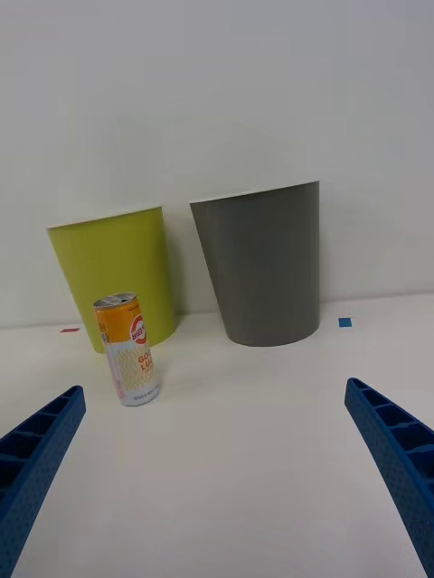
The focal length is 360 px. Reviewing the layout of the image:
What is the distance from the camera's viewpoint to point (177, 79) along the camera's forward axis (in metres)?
0.60

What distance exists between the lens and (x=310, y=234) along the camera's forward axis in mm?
500

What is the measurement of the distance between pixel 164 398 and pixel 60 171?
511 millimetres

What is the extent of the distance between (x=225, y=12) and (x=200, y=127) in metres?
0.17

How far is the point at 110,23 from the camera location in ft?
1.93

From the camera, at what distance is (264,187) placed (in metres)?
0.64

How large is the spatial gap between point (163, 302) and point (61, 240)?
0.632ft

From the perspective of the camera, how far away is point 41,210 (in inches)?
28.89

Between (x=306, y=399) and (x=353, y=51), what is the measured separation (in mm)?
522

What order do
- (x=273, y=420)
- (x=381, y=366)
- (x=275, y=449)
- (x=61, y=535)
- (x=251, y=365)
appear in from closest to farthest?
1. (x=61, y=535)
2. (x=275, y=449)
3. (x=273, y=420)
4. (x=381, y=366)
5. (x=251, y=365)

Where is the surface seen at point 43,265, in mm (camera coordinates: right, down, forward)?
(-380, -53, 781)

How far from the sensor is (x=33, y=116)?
66.6cm

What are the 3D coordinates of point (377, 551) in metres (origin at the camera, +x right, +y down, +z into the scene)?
(0.105, 0.169, 0.227)

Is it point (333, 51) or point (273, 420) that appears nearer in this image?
point (273, 420)

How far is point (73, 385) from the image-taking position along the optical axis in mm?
517

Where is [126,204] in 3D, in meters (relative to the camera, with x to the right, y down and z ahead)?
(-0.176, -0.168, 0.698)

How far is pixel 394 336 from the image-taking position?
0.50 meters

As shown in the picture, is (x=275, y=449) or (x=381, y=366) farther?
(x=381, y=366)

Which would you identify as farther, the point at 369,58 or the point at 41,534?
the point at 369,58

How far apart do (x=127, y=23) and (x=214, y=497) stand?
698mm

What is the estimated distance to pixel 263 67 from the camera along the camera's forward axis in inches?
22.47

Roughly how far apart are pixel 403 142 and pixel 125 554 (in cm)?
64.8

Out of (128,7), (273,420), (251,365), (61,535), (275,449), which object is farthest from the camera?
(128,7)
